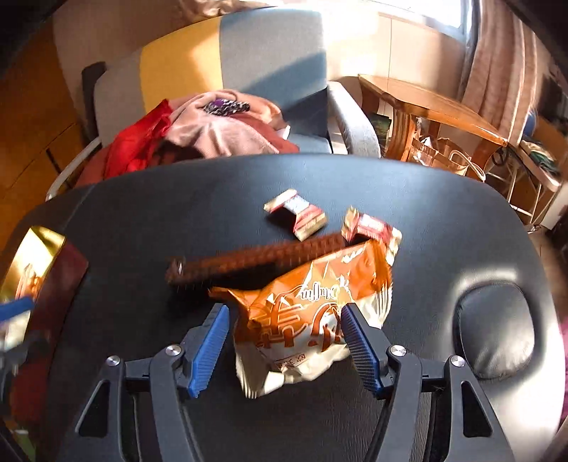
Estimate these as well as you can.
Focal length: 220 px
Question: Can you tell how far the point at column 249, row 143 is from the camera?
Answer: 39.8 cm from the camera.

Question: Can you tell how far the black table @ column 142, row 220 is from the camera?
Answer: 25.2 cm from the camera.

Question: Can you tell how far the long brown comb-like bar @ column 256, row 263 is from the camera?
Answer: 17.6 cm from the camera.

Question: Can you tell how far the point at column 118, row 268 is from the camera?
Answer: 20.8 cm from the camera.

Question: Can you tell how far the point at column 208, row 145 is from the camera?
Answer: 39.2 cm from the camera.

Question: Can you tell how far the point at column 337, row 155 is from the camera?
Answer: 30.3 cm from the camera.

